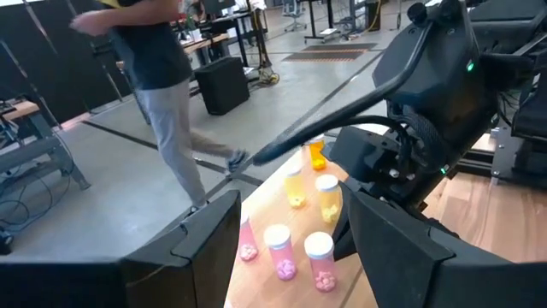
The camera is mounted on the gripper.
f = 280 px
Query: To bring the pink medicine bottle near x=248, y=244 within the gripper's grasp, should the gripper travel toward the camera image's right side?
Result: no
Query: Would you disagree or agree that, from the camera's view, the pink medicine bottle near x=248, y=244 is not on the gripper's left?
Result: disagree
